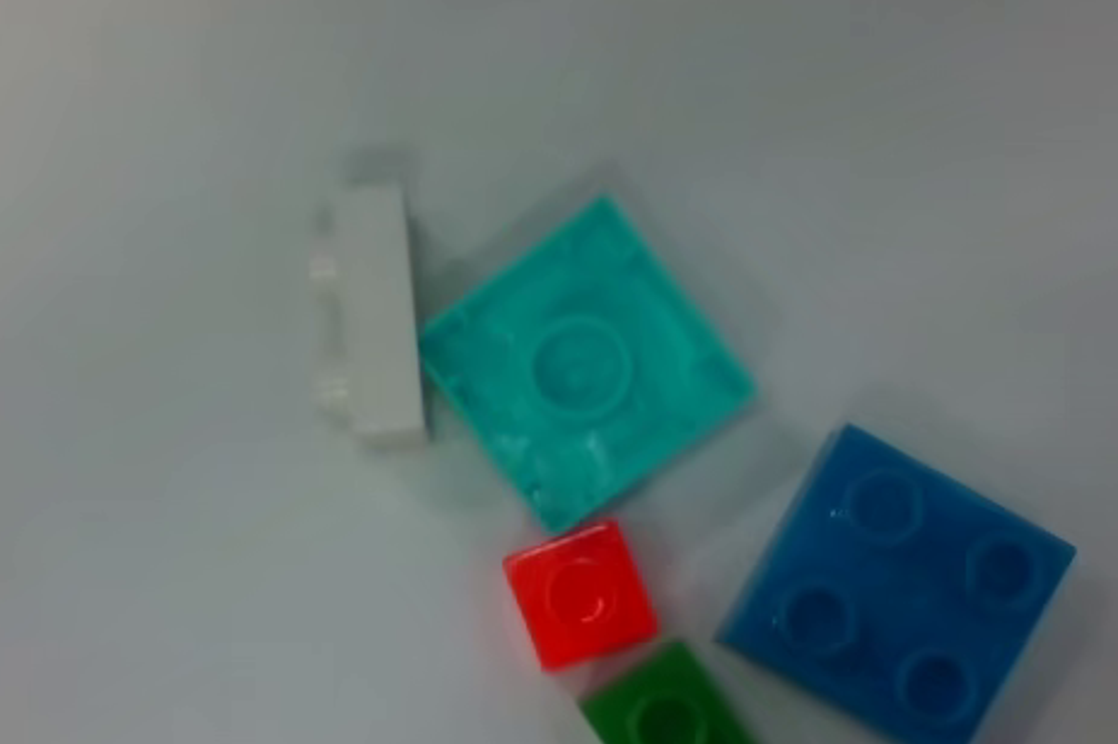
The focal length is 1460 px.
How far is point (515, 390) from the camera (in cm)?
18.7
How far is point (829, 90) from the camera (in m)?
0.196
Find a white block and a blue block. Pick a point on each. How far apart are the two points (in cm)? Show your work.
White block: at (363, 266), depth: about 18.6 cm
Blue block: at (899, 593), depth: about 17.9 cm
Difference in the image plane: about 7.7 cm
Depth difference = 18.6 - 17.9 = 0.7 cm
Total distance = sqrt(difference in the image plane^2 + depth difference^2) = sqrt(7.7^2 + 0.7^2) = 7.7 cm
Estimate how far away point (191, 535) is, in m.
0.196
